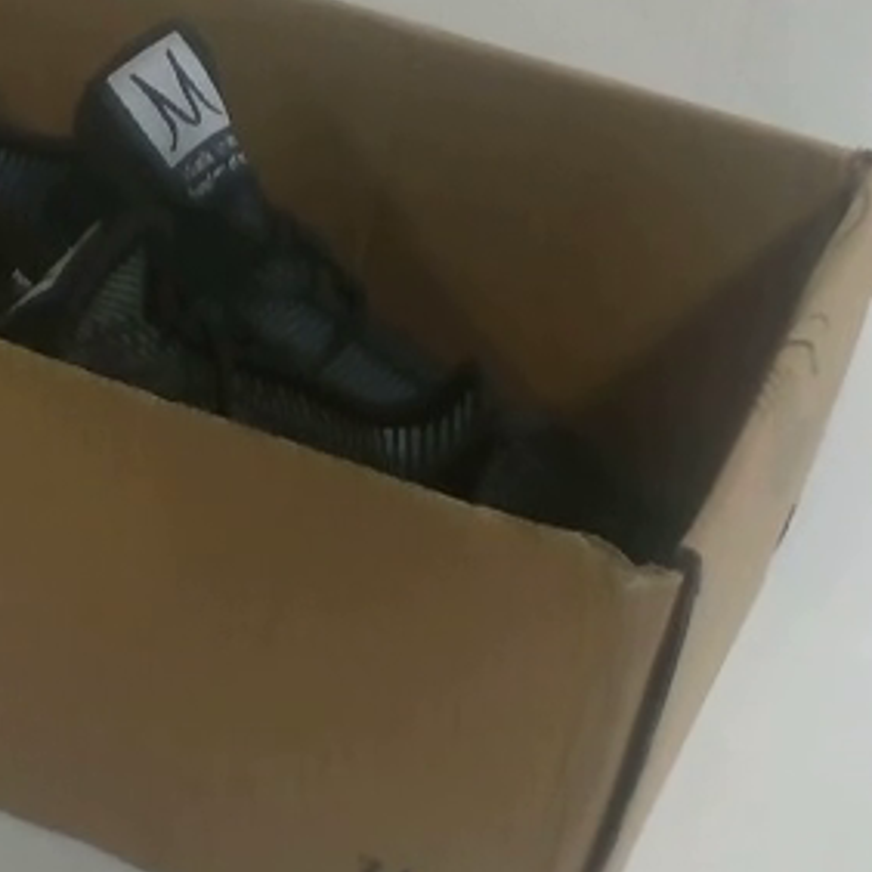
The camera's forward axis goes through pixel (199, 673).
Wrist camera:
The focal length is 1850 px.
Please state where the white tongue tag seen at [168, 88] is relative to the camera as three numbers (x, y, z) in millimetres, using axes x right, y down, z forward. [-8, -148, 470]
